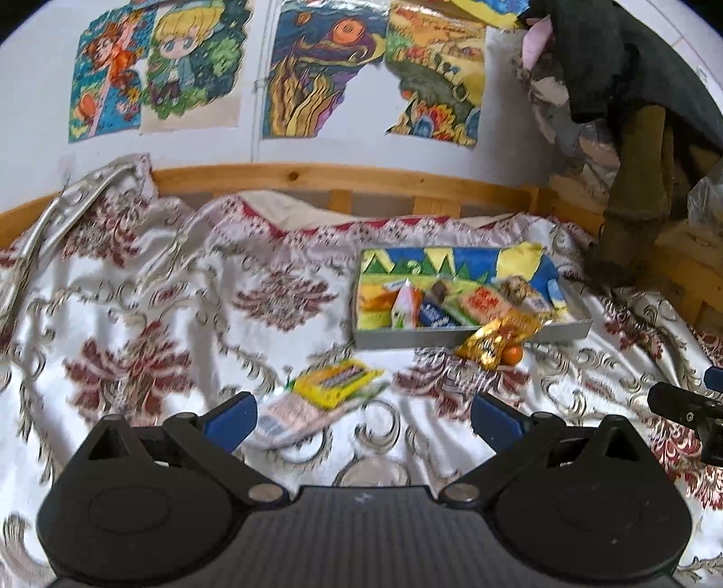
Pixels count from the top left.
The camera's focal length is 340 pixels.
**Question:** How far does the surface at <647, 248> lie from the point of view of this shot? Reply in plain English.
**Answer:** From the viewpoint of this photo, the surface at <647, 248> is 419 millimeters away.

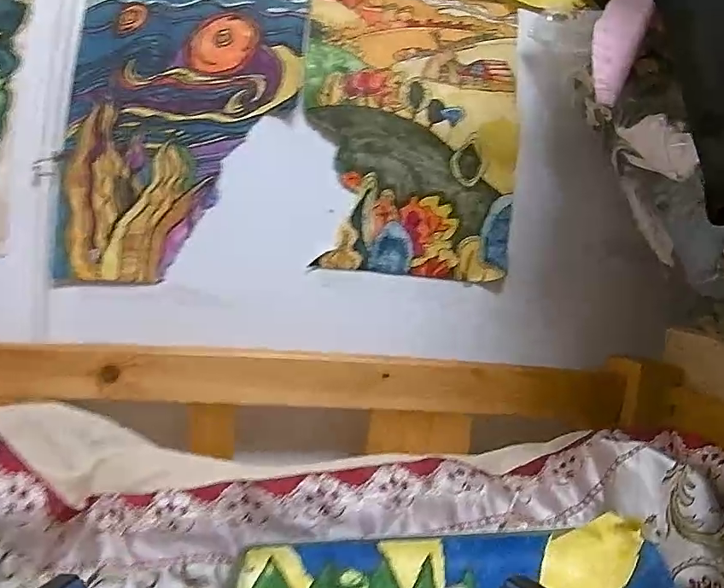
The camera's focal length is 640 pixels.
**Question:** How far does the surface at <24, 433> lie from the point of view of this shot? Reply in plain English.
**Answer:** From the viewpoint of this photo, the surface at <24, 433> is 520 millimeters away.

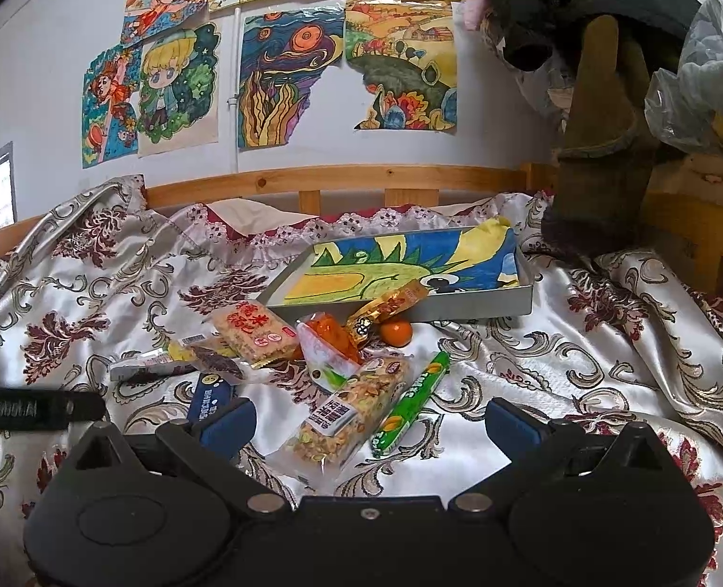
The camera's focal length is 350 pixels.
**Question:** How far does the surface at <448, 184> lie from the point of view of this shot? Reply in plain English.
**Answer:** From the viewpoint of this photo, the surface at <448, 184> is 729 millimeters away.

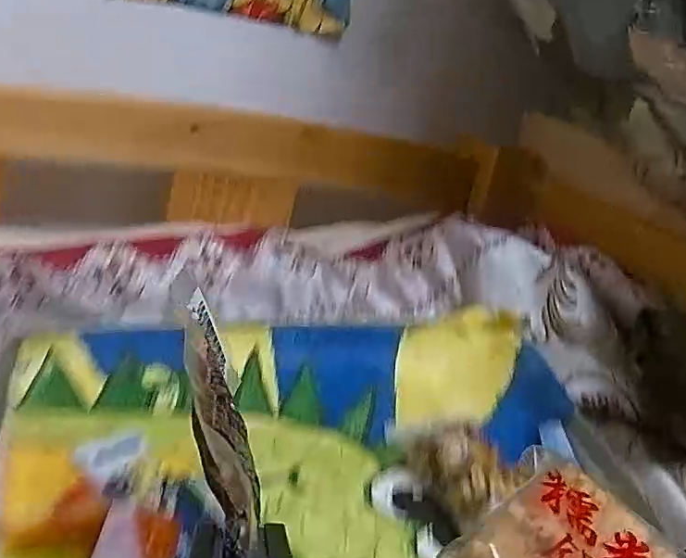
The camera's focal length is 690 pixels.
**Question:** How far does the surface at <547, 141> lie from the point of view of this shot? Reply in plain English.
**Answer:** From the viewpoint of this photo, the surface at <547, 141> is 724 millimeters away.

